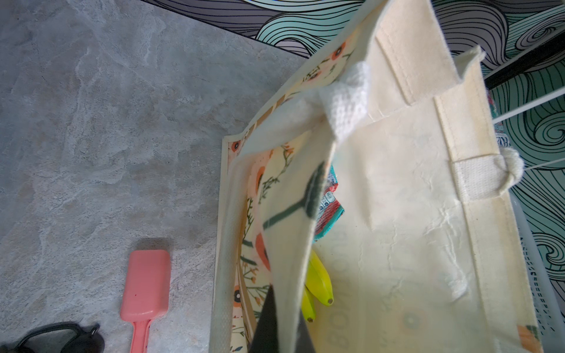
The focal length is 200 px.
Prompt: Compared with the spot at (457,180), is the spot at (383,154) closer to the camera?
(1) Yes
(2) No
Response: 2

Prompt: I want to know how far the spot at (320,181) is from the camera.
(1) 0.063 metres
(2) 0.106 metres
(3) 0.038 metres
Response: 1

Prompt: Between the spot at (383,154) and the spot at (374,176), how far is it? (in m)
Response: 0.030 metres

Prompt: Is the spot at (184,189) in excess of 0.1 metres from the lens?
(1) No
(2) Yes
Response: 2

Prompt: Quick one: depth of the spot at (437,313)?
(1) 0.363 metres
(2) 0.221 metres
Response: 2

